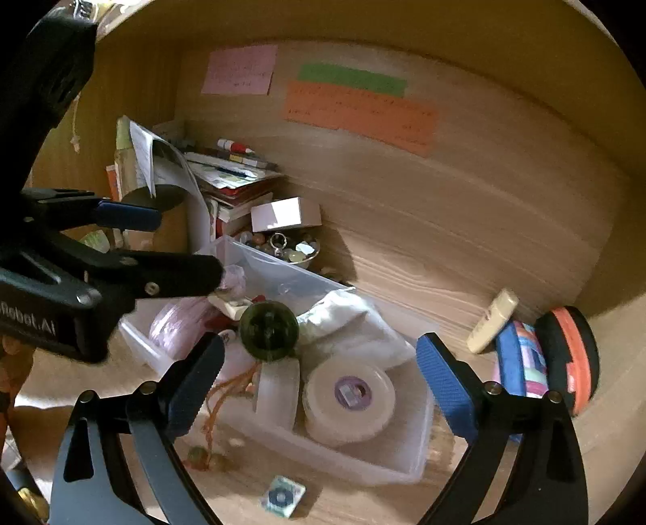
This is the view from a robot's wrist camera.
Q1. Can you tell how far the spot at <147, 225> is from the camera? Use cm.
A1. 14.9 centimeters

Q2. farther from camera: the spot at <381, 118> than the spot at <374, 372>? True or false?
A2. true

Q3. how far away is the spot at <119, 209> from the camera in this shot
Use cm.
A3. 12.6 centimeters

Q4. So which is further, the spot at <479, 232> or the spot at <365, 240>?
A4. the spot at <365, 240>

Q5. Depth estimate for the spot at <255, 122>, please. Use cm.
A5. 32.3 centimeters

